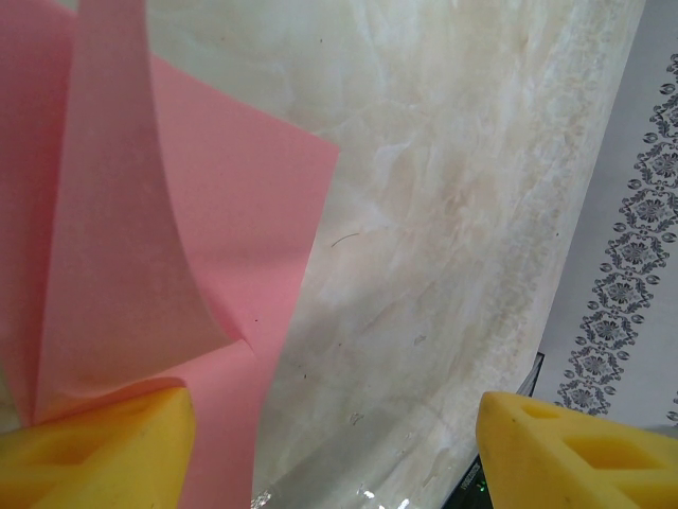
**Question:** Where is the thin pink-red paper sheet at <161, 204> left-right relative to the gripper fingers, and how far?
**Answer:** 3.2 cm to the left

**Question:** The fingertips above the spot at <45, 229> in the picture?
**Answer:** no

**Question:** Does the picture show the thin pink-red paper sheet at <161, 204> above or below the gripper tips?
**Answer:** above

